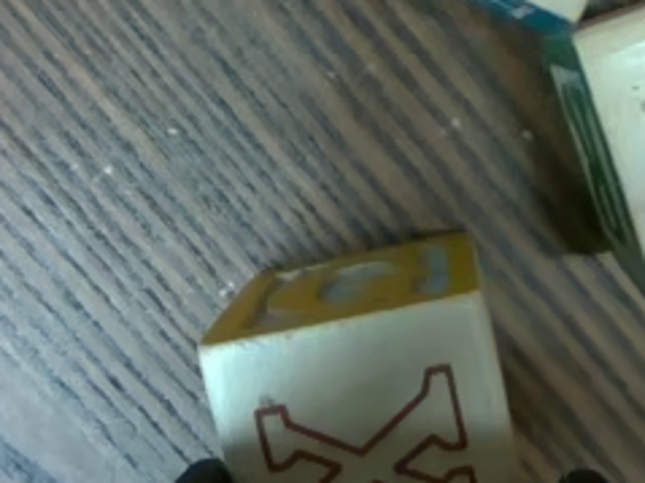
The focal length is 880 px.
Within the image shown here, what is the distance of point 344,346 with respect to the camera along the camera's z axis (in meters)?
0.090

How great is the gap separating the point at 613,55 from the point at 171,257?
0.217 feet

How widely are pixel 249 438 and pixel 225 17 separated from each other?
0.053 metres

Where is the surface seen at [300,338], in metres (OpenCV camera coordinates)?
(-0.002, 0.010, 0.090)

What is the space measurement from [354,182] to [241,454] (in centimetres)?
3.9

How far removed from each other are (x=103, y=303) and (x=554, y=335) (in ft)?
0.201

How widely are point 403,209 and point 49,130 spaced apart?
0.156 feet

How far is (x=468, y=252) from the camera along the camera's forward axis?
10.4 centimetres

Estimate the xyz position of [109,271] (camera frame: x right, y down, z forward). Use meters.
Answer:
(-0.028, 0.004, 0.122)

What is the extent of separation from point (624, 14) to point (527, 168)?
3.5 cm

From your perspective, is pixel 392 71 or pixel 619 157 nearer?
pixel 619 157

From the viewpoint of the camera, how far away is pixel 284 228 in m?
0.118

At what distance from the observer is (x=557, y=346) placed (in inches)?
4.58

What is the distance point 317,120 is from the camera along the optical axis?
11.4 centimetres

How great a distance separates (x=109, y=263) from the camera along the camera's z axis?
0.122 meters

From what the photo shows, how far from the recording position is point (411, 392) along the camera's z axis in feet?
0.292

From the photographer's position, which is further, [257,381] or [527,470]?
[527,470]

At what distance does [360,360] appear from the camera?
0.293 feet

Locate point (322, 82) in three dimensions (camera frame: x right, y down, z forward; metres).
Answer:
(0.000, -0.021, 0.113)

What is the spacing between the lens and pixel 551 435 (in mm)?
119
